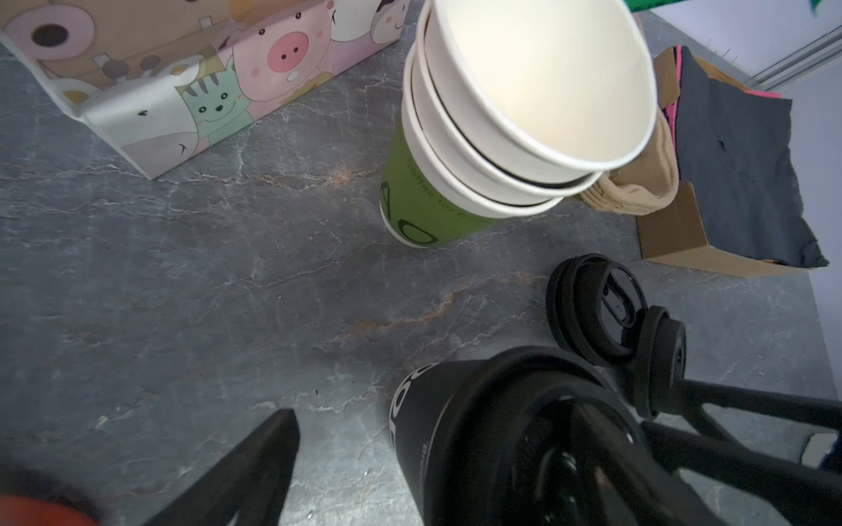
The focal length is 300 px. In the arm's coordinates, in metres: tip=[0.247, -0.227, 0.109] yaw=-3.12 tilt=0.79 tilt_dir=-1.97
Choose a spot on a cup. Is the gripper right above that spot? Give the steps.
Cup: pixel (542, 73)
Spot straight below the gripper: (364, 381)
Error right in the picture ≈ 0.046 m
Error up in the picture ≈ 0.125 m
Picture right, in the arm's axes = (cos(yaw), sin(yaw)) = (cos(-3.12), sin(-3.12)) = (-1.000, -0.022)
Picture up, in the arm's axes = (-sin(yaw), cos(yaw)) = (0.022, -1.000)
Move = error right × picture right + error up × picture up = 0.046 × (-1.000, -0.022) + 0.125 × (0.022, -1.000) = (-0.043, -0.126) m
New position = tip + move = (0.247, -0.227) + (-0.043, -0.126) = (0.204, -0.353) m
Distance to move = √((-0.043)² + (-0.126)²) = 0.133 m
Lined up (within 0.02 m)? 0.133 ≥ 0.02, so no
